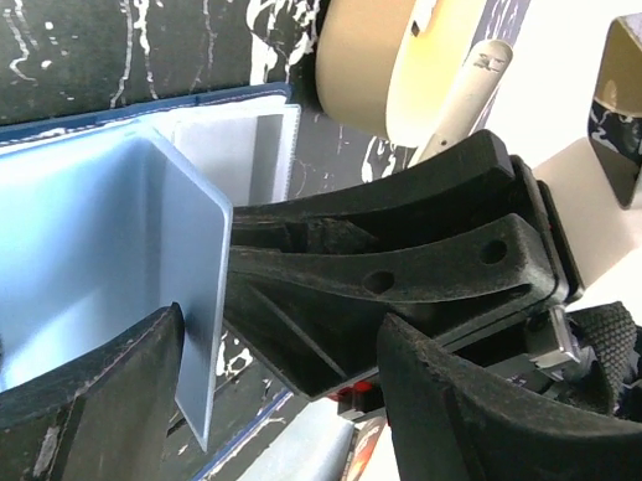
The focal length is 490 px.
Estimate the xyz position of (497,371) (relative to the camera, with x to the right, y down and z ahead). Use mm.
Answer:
(54, 40, 150)

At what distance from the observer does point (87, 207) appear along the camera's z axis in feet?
0.45

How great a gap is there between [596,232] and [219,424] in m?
0.25

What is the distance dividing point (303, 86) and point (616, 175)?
0.454ft

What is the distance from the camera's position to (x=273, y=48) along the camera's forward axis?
0.20 metres

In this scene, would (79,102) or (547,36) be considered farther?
(547,36)

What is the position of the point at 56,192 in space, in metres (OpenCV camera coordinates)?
(-0.071, -0.013, 0.126)

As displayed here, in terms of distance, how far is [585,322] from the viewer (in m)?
0.18

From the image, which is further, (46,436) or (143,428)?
(143,428)

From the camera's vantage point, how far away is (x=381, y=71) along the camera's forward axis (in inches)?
8.19

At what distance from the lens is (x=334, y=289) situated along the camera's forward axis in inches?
5.83

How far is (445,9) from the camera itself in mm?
284

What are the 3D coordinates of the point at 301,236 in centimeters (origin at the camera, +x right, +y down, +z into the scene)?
(-0.7, -0.1, 17.3)

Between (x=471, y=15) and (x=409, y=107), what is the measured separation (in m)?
0.06

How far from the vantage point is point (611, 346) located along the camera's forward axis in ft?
0.60

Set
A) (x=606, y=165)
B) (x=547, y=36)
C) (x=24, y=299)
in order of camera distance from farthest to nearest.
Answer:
(x=547, y=36)
(x=606, y=165)
(x=24, y=299)

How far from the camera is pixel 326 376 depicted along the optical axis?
7.08 inches

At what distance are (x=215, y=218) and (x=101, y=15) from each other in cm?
6.5

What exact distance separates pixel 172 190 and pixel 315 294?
57 millimetres

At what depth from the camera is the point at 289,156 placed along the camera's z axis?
222mm

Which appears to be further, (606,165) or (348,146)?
(348,146)

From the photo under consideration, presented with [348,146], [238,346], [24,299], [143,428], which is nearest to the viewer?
[143,428]
